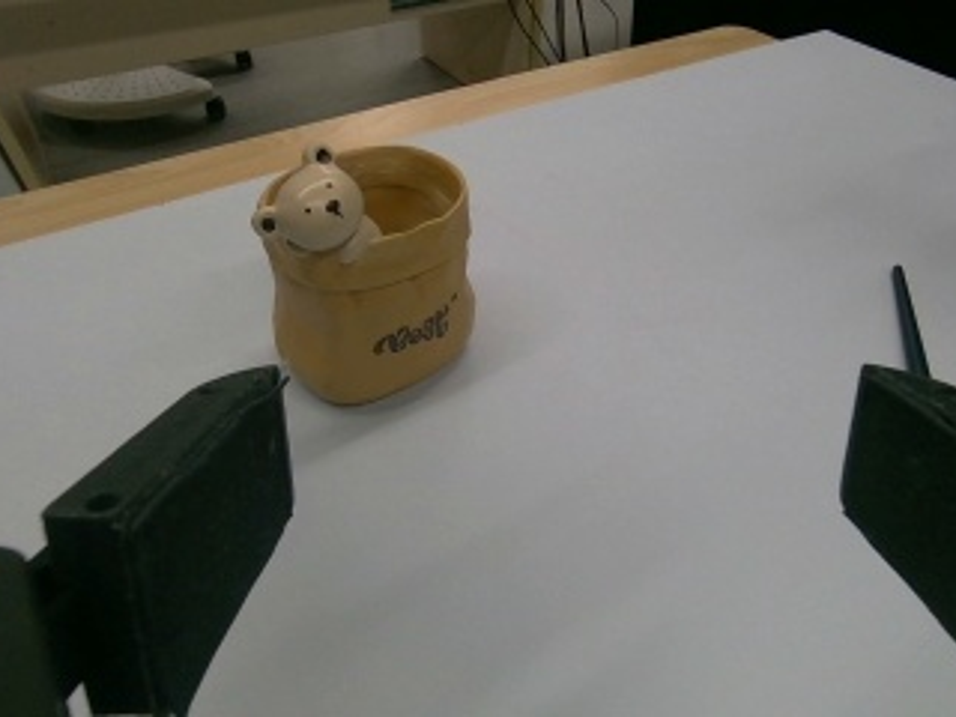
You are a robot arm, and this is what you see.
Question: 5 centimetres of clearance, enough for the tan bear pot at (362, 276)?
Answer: No

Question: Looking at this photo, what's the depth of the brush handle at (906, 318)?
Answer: From the lens, the brush handle at (906, 318) is about 30.8 centimetres away.

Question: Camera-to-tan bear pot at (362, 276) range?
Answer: From the lens, the tan bear pot at (362, 276) is about 22.4 centimetres away.

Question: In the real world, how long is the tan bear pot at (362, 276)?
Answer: The span of the tan bear pot at (362, 276) along its longest direction is 10.2 centimetres.

